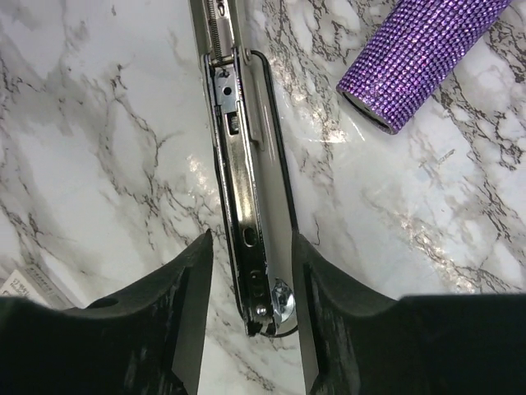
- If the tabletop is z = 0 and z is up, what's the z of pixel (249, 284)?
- It's 3cm up.
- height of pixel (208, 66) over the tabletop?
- Its height is 3cm.
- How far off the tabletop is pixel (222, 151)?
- Its height is 3cm.
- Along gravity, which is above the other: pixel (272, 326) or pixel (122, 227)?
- It's pixel (272, 326).
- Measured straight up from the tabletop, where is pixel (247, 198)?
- It's 3cm up.
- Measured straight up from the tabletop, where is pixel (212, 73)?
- Its height is 3cm.
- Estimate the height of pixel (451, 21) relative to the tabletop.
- Its height is 4cm.
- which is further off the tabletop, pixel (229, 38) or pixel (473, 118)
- It's pixel (229, 38).
